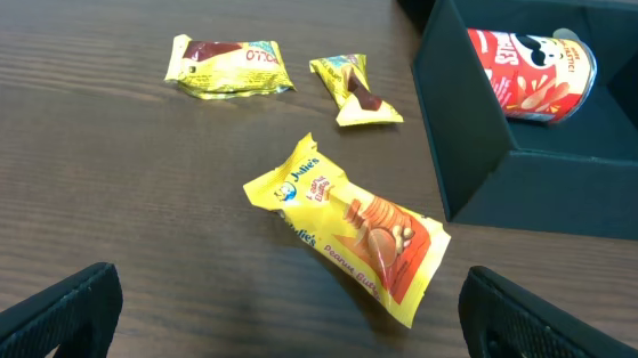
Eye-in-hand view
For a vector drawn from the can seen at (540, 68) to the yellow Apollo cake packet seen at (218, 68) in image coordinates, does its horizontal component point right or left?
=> Left
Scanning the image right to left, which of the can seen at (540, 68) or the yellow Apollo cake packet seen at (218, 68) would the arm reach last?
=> The yellow Apollo cake packet
